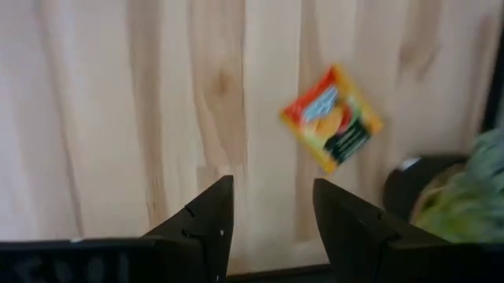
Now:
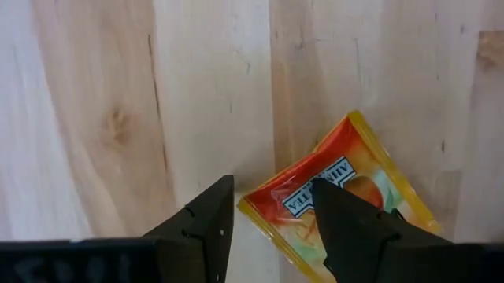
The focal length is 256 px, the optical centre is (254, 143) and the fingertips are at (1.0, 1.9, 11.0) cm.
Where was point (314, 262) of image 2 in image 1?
[318, 147]
